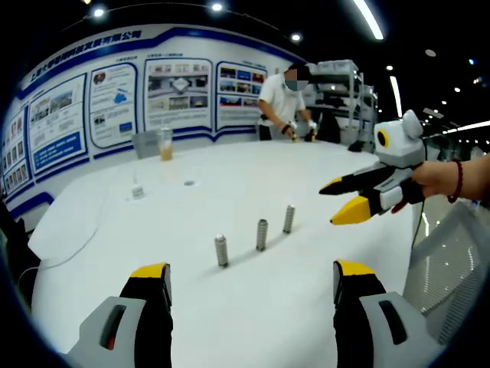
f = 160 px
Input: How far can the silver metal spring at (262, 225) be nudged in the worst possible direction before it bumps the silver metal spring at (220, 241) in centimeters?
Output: 5.3
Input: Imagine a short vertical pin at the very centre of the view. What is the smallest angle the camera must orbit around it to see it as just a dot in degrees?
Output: 67
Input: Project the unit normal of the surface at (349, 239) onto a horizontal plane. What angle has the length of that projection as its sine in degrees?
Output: 0
